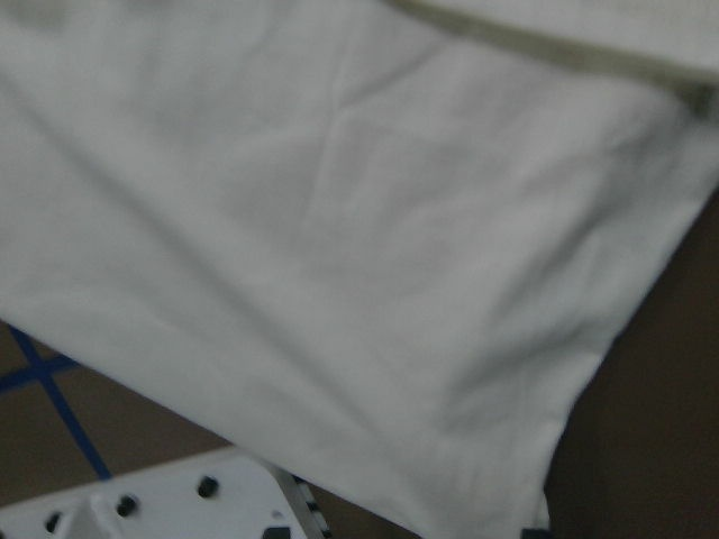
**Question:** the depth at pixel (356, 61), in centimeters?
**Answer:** Roughly 18.3 cm

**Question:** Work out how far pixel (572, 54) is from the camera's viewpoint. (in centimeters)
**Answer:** Roughly 17.3 cm

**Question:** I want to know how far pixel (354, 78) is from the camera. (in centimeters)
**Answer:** Roughly 18.5 cm

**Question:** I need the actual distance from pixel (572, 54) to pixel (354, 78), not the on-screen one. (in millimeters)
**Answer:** Roughly 74 mm

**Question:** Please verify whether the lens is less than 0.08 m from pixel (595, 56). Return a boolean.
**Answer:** False

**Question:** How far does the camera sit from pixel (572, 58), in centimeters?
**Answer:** Roughly 17.3 cm

